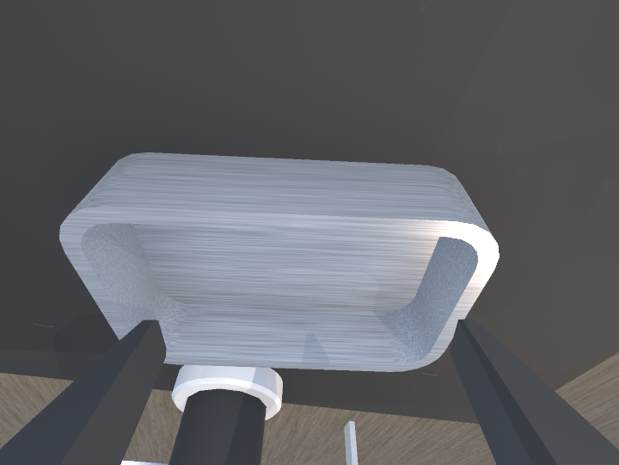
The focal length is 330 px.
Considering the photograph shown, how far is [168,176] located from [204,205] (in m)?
0.026

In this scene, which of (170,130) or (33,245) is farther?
(33,245)

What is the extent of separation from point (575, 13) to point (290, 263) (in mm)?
152

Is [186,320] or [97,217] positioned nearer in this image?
[97,217]

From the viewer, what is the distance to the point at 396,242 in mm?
172

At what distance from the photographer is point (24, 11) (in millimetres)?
110

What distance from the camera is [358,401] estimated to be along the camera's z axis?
0.311 meters

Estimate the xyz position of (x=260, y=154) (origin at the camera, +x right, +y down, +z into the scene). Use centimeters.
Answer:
(-2.1, -3.4, 14.3)

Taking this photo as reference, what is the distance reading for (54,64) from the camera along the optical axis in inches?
4.74

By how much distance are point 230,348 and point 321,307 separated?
5.9 cm

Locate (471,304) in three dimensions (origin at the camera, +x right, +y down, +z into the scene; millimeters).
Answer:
(72, 32, 147)

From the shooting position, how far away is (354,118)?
0.132 meters

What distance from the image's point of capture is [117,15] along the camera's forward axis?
11.0 cm

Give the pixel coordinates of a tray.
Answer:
(283, 272)

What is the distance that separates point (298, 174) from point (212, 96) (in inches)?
1.75

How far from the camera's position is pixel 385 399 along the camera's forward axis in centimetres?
30.6

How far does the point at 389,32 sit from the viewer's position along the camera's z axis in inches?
4.42
